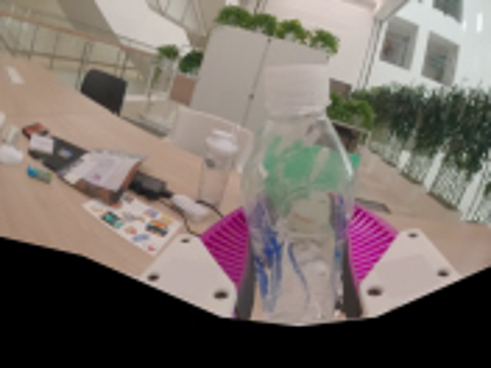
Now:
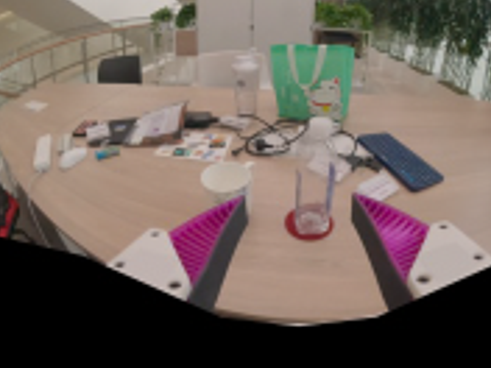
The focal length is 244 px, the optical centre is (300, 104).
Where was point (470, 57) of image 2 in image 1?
[467, 171]
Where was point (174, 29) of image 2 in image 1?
[175, 71]
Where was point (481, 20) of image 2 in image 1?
[486, 135]
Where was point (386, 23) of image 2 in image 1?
[386, 125]
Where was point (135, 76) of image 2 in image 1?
[116, 102]
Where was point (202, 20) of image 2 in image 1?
[203, 73]
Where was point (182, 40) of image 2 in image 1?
[179, 85]
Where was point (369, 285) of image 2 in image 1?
out of view
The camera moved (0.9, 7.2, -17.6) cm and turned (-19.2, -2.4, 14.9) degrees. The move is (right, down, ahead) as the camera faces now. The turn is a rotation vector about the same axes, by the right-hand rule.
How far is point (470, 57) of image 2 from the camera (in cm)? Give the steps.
Match in image 1: (467, 171)
Lens distortion: too large to triangulate
Estimated depth ≈ 239.9 cm
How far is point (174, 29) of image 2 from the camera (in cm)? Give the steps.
Match in image 1: (175, 71)
Lens distortion: too large to triangulate
Estimated depth ≈ 309.7 cm
